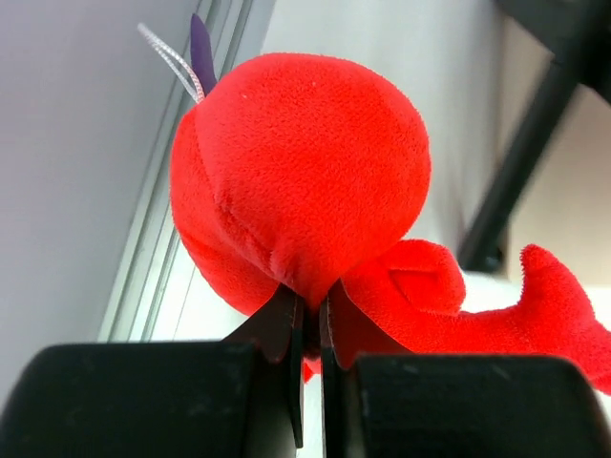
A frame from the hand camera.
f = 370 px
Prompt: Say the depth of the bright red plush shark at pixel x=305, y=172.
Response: 10.5 centimetres

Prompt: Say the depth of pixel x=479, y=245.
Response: 26.7 centimetres

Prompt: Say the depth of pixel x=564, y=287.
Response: 13.4 centimetres

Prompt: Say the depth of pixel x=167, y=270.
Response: 30.4 centimetres

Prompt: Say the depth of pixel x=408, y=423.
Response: 3.0 centimetres

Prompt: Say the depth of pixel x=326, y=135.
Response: 10.7 centimetres

